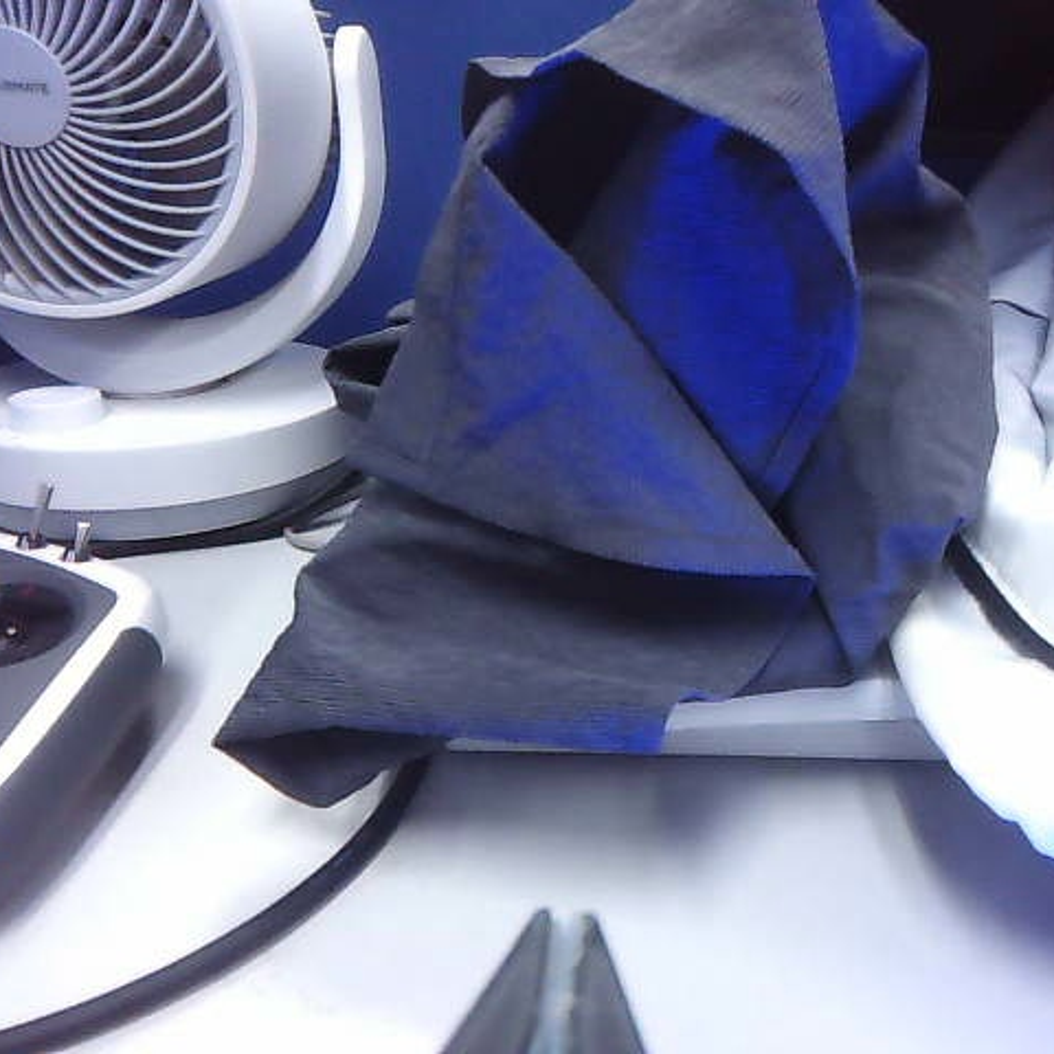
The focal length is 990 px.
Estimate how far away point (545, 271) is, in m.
0.271
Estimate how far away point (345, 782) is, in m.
0.297
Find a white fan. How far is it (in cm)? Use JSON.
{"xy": [139, 143], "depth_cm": 41.4}
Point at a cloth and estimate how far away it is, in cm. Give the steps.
Position in the image: (675, 451)
Edges: (407, 332), (946, 537)
Apparent size = √((946 − 407)² + (537 − 332)²) = 577 px
Actual size ≈ 16.7 cm
Distance = focal length × actual size ÷ apparent size = 990 × 16.7 ÷ 577 = 28.7 cm
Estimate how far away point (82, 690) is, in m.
0.302
